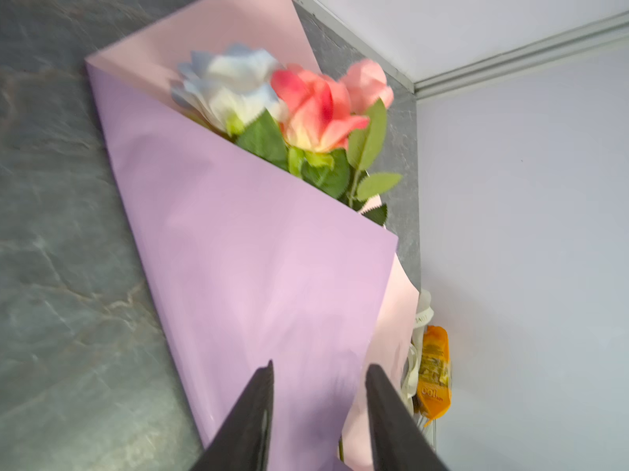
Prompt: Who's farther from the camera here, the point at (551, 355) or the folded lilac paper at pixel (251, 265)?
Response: Depth comparison of the point at (551, 355) and the folded lilac paper at pixel (251, 265): the farther is the point at (551, 355).

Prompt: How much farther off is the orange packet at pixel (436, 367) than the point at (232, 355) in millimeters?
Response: The camera's distance to the orange packet at pixel (436, 367) is greater than its distance to the point at (232, 355) by 376 mm.

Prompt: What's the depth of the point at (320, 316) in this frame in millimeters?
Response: Relative to the camera, the point at (320, 316) sits at a depth of 218 mm.

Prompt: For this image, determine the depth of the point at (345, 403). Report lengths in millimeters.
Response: Seen from the camera, the point at (345, 403) lies at a depth of 243 mm.

